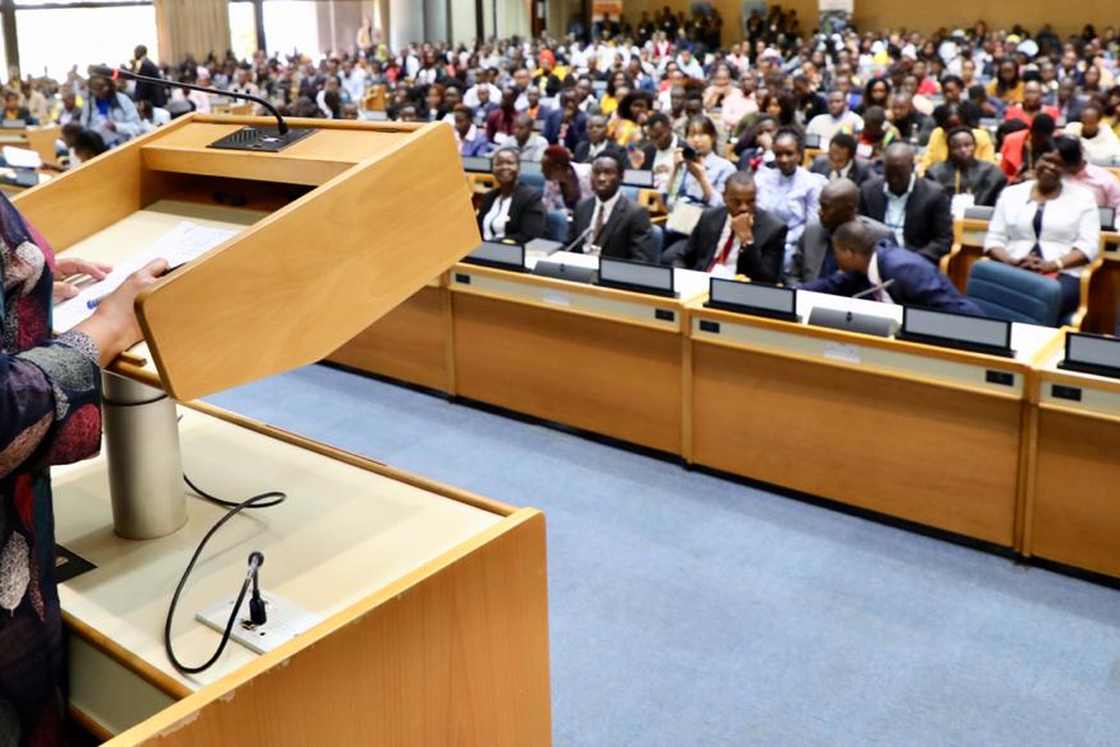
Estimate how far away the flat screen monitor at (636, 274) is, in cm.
435.9
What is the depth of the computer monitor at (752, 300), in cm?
401.6
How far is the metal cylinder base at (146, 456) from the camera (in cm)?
169.3
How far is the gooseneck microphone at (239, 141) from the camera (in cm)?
184.6
